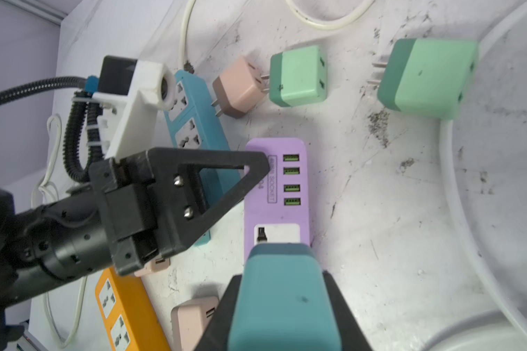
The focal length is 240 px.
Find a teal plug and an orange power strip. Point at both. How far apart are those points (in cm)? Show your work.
Teal plug: at (426, 81), depth ≈ 14.3 cm
Orange power strip: at (141, 349), depth ≈ 25.8 cm
Offset across the image ≈ 34.3 cm
Depth offset = 25.8 - 14.3 = 11.5 cm
Distance = √(offset across the image² + depth offset²) = √(34.3² + 11.5²) = 36.2 cm
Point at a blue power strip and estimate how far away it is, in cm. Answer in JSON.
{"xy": [192, 120], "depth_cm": 24.9}
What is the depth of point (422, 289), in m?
0.156
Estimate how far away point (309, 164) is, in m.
0.209
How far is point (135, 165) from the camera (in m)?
0.154
